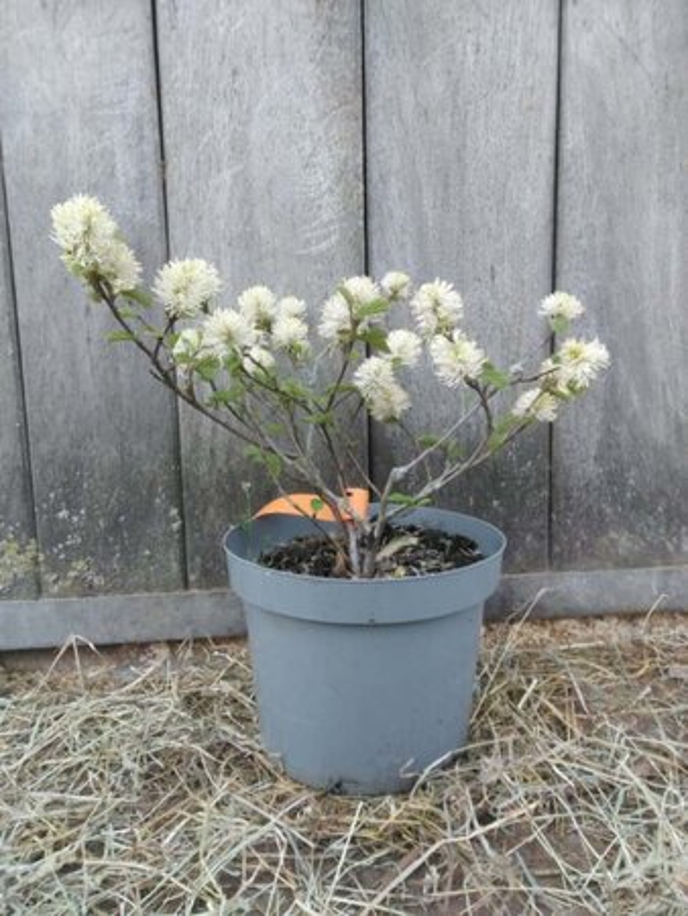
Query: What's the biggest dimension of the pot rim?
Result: 212mm
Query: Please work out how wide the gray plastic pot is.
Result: 224mm
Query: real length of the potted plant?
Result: 529mm
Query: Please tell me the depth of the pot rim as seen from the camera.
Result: 1112mm
